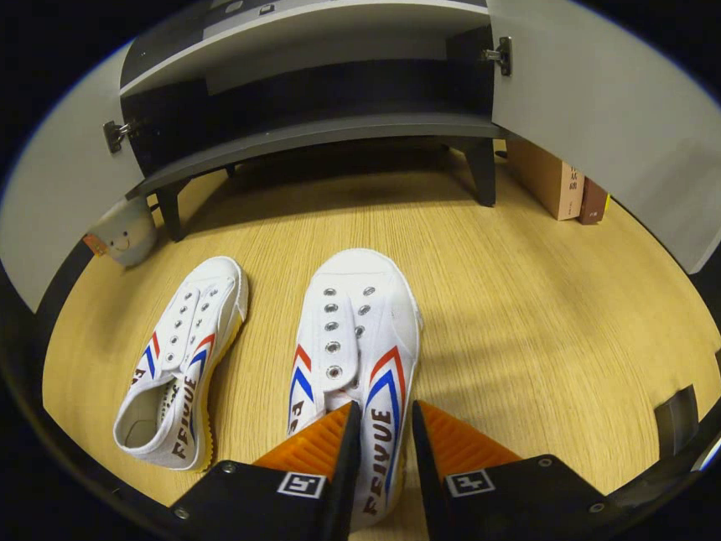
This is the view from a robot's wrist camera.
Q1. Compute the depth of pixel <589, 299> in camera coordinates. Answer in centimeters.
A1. 18.1 centimeters

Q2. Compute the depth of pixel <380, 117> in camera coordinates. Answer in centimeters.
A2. 26.5 centimeters

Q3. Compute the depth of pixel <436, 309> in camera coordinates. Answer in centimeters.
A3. 20.3 centimeters

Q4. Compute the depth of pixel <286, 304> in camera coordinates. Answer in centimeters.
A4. 22.3 centimeters

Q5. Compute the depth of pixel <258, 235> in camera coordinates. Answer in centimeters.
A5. 30.9 centimeters

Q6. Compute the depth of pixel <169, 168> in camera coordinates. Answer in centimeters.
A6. 27.2 centimeters

